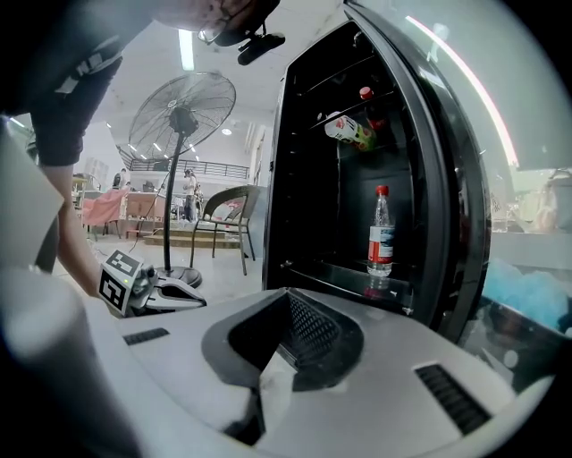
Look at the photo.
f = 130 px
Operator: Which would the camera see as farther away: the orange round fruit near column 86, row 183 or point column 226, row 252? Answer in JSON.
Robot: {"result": null}
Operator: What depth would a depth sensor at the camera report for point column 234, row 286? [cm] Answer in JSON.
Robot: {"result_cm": 74.4}
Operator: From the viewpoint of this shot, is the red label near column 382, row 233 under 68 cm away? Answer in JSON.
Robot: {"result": true}
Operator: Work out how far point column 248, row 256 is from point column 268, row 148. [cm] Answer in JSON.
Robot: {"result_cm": 287.5}
